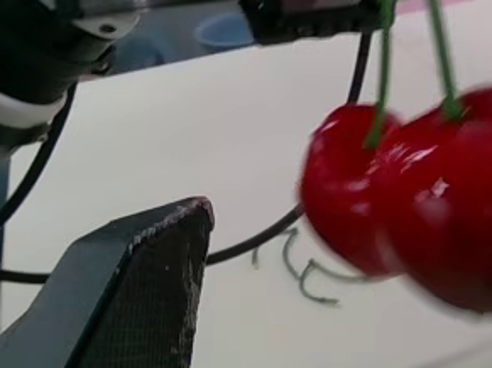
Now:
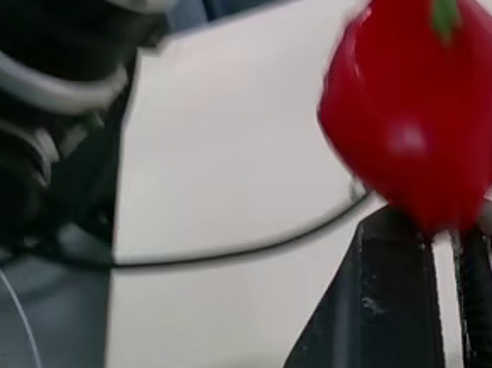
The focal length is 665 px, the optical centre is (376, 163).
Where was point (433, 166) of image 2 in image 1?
moved
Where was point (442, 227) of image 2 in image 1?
on the gripper
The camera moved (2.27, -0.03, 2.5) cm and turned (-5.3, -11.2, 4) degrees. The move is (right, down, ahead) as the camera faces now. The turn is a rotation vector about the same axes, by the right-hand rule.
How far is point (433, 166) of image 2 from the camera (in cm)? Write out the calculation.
In image 1: it moved, so can't triangulate
Depth by eye ≈ 8.0 cm
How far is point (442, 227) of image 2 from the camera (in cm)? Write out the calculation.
In image 1: it moves with the camera, so can't triangulate
Depth by eye ≈ 8.1 cm
